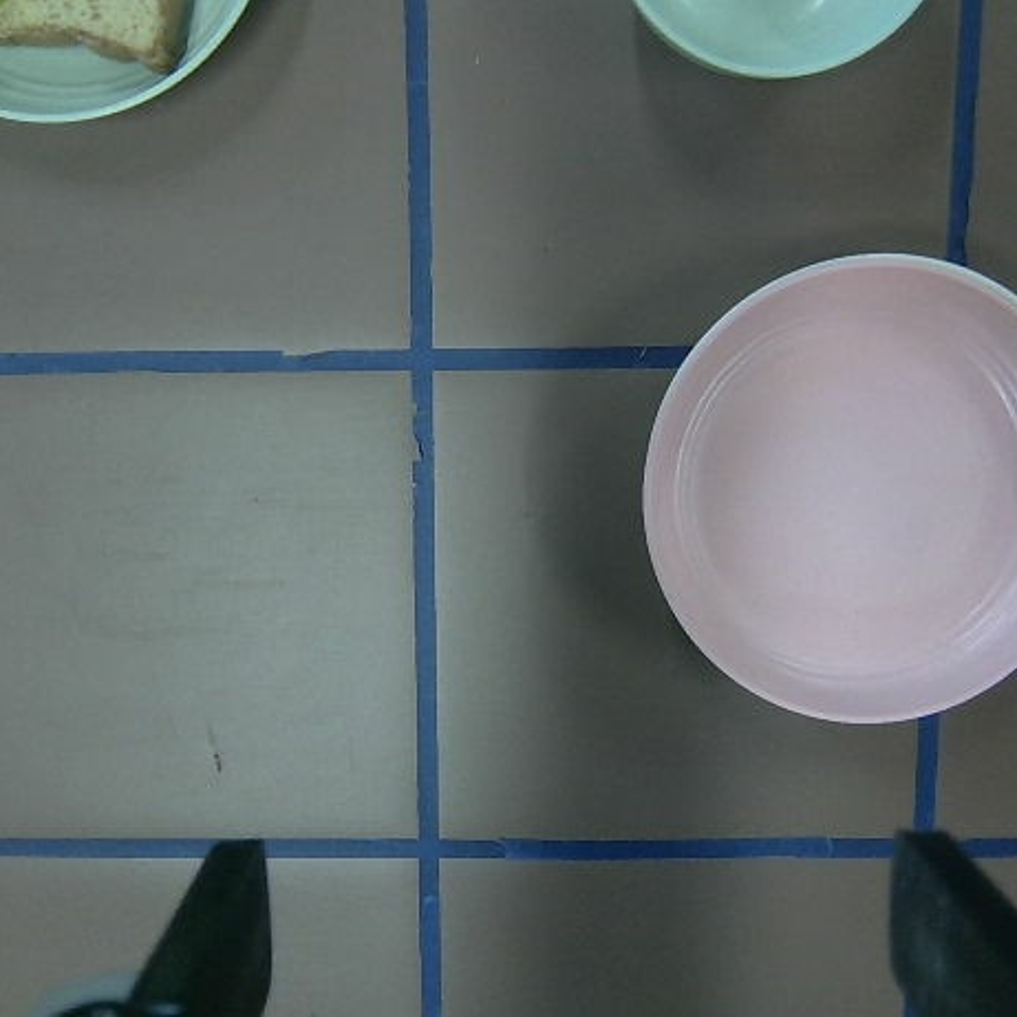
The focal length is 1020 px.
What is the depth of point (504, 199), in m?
0.463
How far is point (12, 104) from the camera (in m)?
0.446
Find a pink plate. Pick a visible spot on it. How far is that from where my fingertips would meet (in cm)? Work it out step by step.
Where the fingertips would meet: at (572, 858), depth ≈ 16.0 cm
Pink plate: at (876, 459), depth ≈ 47.0 cm
Forward = object depth - fingertip depth = 47.0 - 16.0 = 31.0 cm
Right of the fingertips ≈ 16.4 cm
Down from the fingertips ≈ -7.2 cm
Distance = sqrt(forward^2 + right^2 + down^2) = sqrt(31.0^2 + 16.4^2 + (-7.2)^2) = 35.8 cm
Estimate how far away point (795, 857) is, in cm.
50.3
